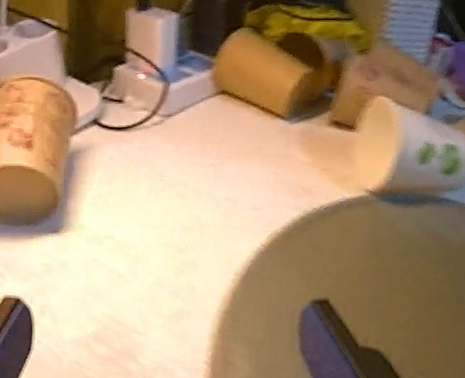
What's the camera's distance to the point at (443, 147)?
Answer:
30 cm
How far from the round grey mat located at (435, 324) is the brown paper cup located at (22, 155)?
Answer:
26 cm
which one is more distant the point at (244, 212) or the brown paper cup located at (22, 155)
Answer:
the point at (244, 212)
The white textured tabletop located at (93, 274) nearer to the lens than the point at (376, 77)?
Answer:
yes
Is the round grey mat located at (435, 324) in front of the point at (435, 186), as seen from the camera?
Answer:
yes
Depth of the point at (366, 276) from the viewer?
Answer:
26 cm
